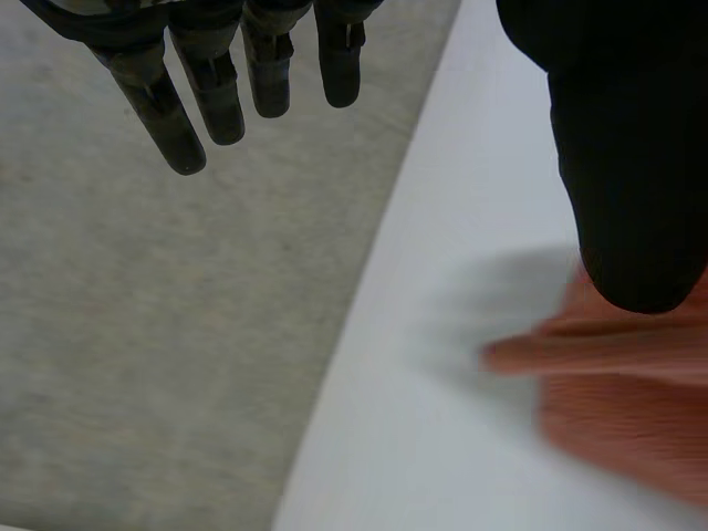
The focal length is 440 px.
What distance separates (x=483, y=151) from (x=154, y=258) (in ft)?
1.181

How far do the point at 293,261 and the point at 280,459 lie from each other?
0.772 feet

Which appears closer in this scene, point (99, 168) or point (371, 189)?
point (99, 168)

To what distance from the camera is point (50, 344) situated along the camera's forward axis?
44.6 centimetres

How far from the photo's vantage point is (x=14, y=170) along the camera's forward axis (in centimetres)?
44.0

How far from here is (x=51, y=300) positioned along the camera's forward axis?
1.467 ft

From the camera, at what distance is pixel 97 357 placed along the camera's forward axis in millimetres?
459

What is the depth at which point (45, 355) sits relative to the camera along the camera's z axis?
0.444 meters

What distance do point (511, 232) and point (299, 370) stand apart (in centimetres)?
32.7

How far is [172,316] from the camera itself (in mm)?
482

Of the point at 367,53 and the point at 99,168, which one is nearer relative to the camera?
the point at 99,168

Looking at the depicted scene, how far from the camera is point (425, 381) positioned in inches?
12.24

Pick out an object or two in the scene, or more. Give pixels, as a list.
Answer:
- towel [620,409]

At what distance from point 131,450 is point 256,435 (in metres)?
0.133

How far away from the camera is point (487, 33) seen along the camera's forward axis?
0.458 meters

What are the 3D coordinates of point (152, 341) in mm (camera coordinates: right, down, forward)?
(-223, 79, 475)

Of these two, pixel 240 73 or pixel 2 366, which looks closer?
pixel 2 366

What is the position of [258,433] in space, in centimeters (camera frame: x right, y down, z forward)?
(-11.3, 19.2, 50.6)
